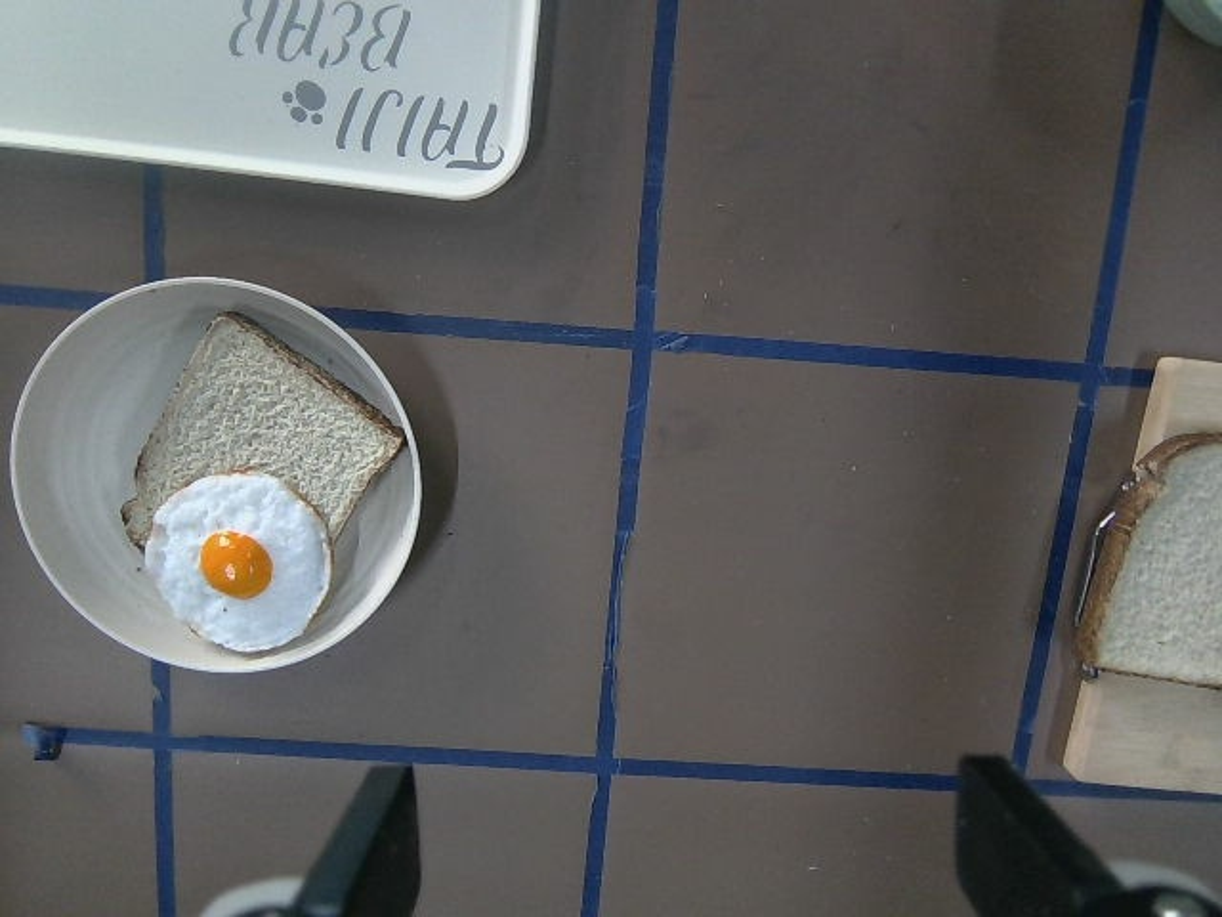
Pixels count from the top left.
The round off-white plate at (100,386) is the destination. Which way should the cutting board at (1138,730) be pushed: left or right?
left
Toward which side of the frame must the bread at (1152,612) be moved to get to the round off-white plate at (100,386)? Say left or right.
left
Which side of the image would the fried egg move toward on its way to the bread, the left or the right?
right
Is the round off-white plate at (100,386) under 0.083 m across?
No
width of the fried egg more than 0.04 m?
Yes
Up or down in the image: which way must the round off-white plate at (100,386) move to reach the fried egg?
down
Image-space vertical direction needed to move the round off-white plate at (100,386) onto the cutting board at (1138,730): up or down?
down
